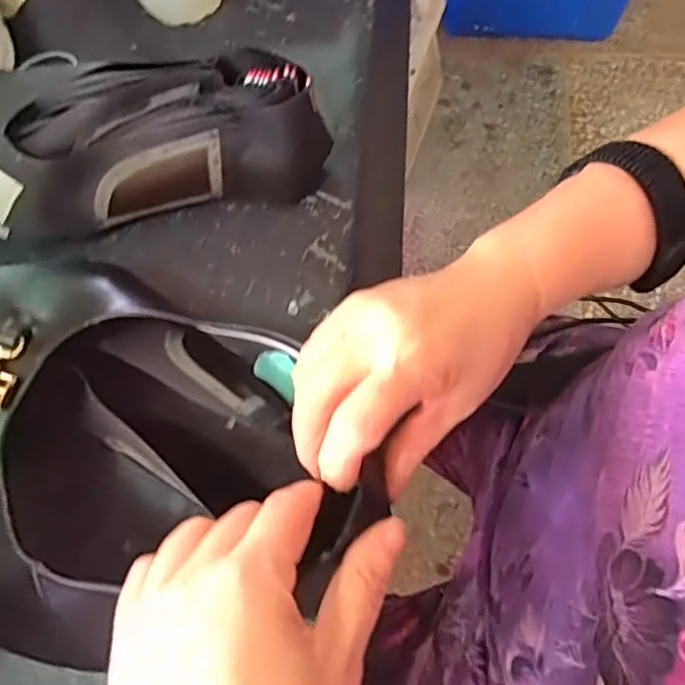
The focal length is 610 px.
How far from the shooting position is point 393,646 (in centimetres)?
47.6

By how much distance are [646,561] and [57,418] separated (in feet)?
0.895

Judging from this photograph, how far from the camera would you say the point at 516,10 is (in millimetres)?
1141

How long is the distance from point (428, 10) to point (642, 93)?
0.525 meters

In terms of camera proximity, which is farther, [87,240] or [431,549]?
[431,549]

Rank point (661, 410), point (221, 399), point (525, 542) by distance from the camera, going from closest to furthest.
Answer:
point (661, 410) → point (221, 399) → point (525, 542)

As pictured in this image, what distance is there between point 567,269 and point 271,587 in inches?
6.50

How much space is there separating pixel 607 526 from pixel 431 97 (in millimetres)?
888

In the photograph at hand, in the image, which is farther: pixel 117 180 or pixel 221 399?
pixel 117 180

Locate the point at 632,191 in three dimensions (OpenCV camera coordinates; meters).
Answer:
(0.131, -0.069, 0.255)

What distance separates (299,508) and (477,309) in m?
0.097

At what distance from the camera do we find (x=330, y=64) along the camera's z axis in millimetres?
401

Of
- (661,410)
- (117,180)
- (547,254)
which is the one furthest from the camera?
(117,180)

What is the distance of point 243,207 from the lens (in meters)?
0.374

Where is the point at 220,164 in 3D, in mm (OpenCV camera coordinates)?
(-67, -104, 345)

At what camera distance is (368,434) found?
8.38 inches

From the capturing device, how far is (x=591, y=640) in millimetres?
224

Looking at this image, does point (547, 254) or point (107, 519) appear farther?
point (107, 519)

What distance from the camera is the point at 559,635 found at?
0.242 metres

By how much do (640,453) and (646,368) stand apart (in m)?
0.034

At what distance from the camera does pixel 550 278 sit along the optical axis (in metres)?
0.248

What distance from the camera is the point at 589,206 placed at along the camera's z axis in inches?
10.14

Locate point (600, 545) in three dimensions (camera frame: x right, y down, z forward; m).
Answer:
(0.098, 0.074, 0.230)
